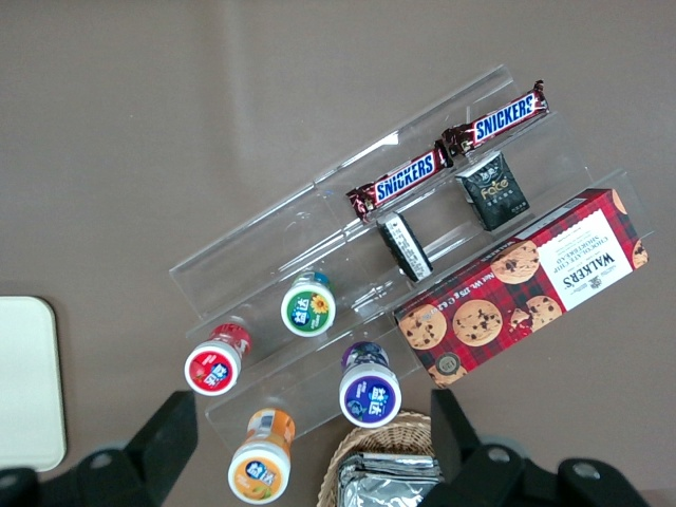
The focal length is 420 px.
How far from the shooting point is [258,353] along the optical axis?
58.1 centimetres

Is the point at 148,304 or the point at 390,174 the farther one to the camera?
the point at 148,304

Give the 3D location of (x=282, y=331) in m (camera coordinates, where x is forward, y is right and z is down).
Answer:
(0.578, -0.085, 0.111)

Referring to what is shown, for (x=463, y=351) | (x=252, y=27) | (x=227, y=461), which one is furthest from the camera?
(x=227, y=461)

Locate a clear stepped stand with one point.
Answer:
[318, 222]

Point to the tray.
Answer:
[26, 381]

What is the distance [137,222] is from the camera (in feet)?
1.857

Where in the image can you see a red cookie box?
[528, 286]

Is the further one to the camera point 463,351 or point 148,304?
point 148,304

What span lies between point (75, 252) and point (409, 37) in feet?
1.730

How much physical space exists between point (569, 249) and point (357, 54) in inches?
13.90

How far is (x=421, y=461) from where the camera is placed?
0.554m

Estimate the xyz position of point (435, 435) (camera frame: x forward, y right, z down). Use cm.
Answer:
(13.3, 2.9, 5.9)

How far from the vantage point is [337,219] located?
575 millimetres

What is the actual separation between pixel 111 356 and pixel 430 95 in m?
0.566

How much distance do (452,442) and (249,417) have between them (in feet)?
1.541

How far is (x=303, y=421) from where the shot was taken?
52.4 cm

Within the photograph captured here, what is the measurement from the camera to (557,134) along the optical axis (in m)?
0.554

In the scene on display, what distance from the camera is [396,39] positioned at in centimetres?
54.4

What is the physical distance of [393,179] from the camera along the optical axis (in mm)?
462
